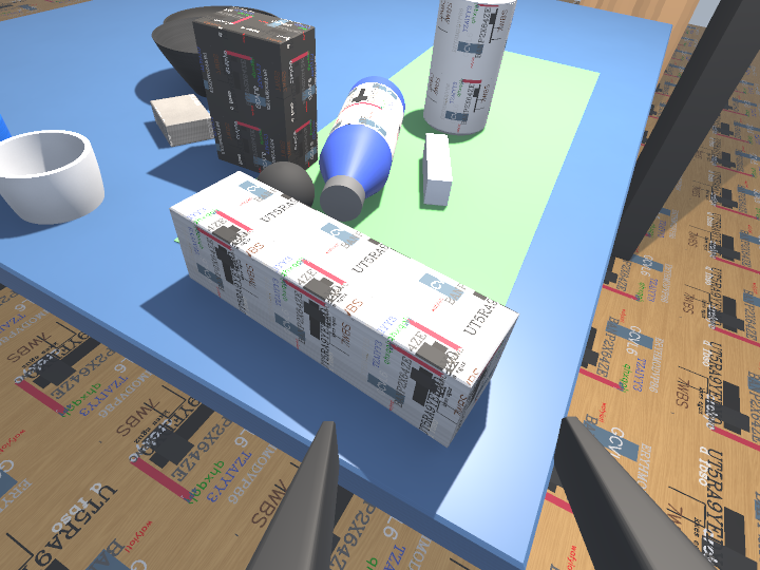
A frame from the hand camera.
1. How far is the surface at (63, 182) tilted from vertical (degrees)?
2
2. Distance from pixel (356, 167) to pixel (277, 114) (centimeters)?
7.5
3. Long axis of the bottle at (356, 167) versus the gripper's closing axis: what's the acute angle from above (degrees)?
81
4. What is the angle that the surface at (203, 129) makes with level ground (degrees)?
90
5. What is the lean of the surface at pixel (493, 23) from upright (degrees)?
0
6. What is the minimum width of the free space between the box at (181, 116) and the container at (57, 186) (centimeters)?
7.0
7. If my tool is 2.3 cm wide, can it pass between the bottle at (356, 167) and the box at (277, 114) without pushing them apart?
no
